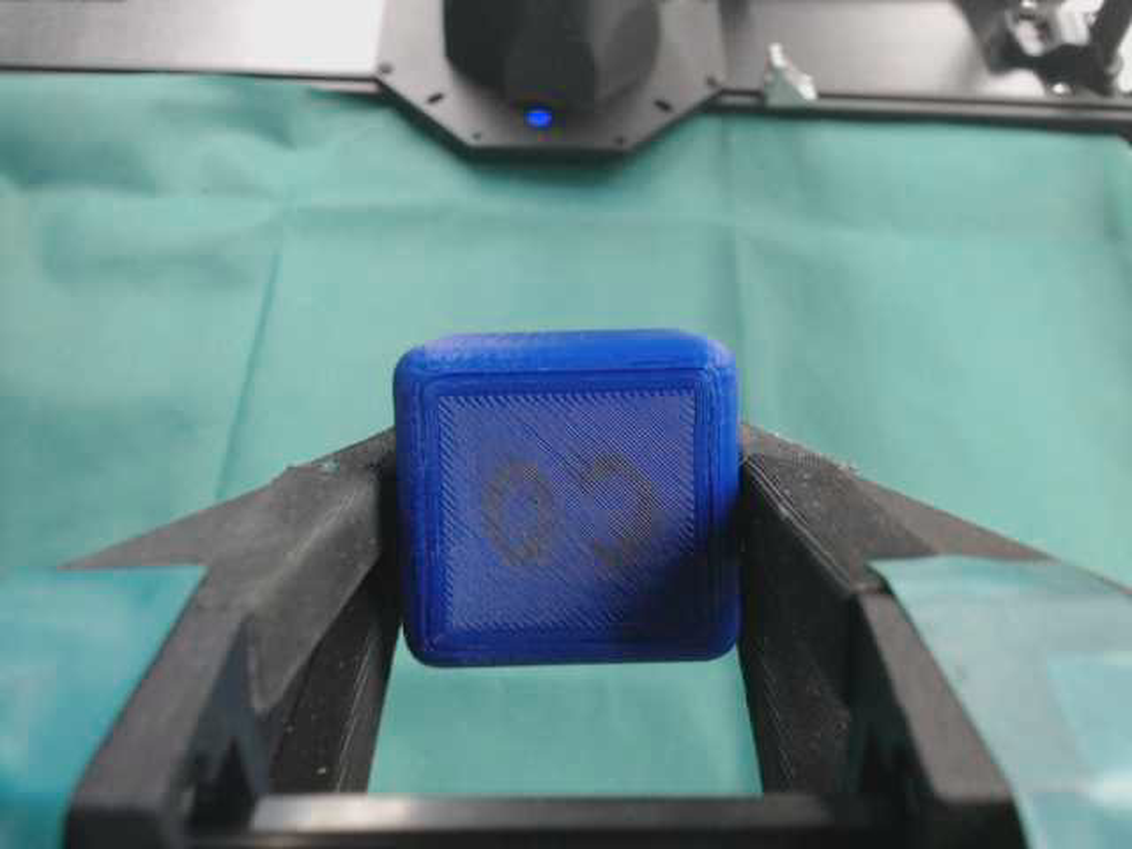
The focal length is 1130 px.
Compute the norm of the vector from the green cloth at (230, 252) to the blue block at (568, 460). Answer in cm.
48 cm

how wide the blue block is in cm?
4 cm

How much distance separates the camera from the blue block in cm?
14 cm

